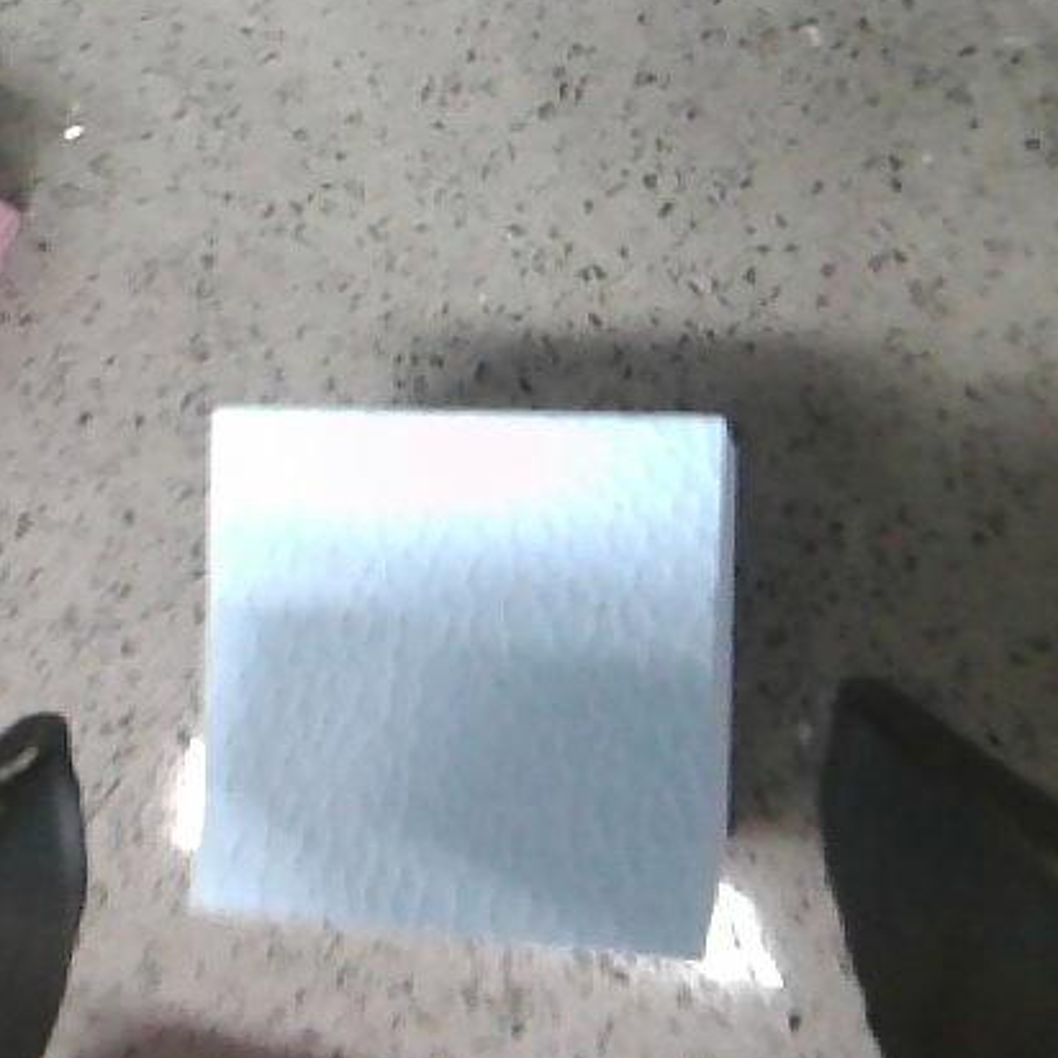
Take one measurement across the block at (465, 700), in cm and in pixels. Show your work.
Real size ≈ 5.7 cm
Opposite edges: (456, 934), (477, 413)
Size in pixels = √((477 - 456)² + (934 - 413)²) = 521 px
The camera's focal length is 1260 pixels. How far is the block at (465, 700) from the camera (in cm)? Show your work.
Depth = focal length · real size / size in pixels = 1260 · 5.7 / 521 = 13.8 cm
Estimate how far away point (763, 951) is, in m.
0.189
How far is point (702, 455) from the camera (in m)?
0.133
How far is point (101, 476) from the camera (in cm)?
22.0
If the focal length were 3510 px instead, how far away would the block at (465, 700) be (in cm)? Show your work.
Depth = focal length · real size / size in pixels = 3510 · 5.7 / 521 = 38.4 cm
